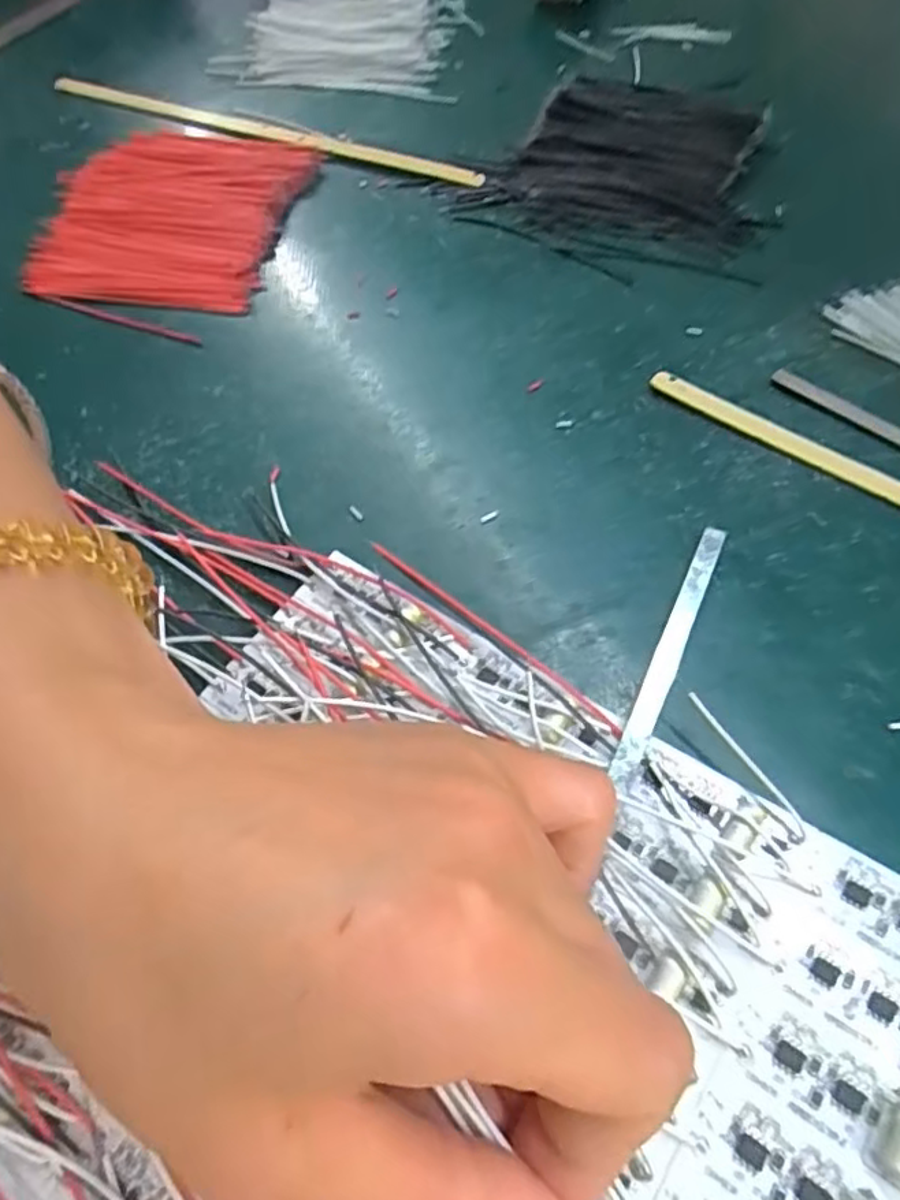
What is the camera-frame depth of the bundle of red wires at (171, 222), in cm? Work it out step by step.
Opposite edges: (23, 286), (319, 157)
Physical size across the view ~ 12.4 cm
Size in pixels = sqrt((319 - 23)**2 + (286 - 157)**2) = 323 px
Focal length ~ 770 px
Depth = focal length * physical size / size in pixels = 770 * 12.4 / 323 = 29.6 cm
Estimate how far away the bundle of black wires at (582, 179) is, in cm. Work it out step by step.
Opposite edges: (431, 189), (749, 247)
Physical size across the view ~ 12.1 cm
Size in pixels = sqrt((749 - 431)**2 + (247 - 189)**2) = 323 px
Depth = focal length * physical size / size in pixels = 770 * 12.1 / 323 = 28.8 cm
